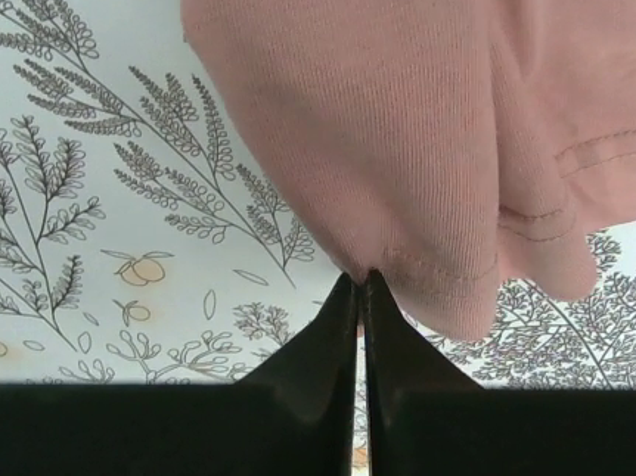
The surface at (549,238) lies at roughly 13.2 cm from the camera.
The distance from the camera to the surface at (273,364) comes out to 8.9 cm.
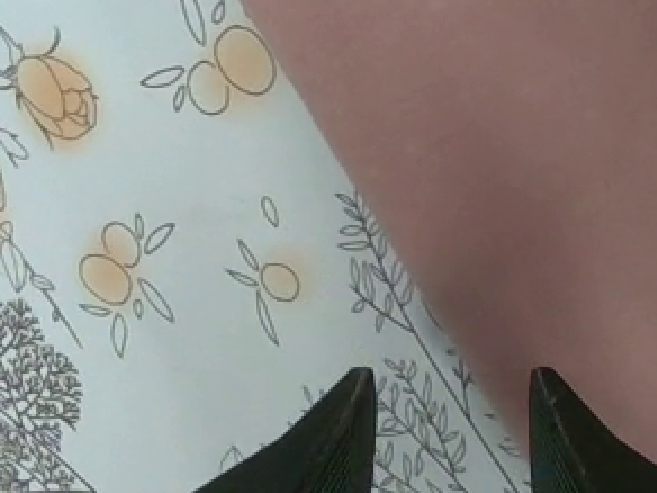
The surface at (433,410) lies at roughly 17.3 cm from the camera.
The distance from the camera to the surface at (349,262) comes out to 16.9 cm.
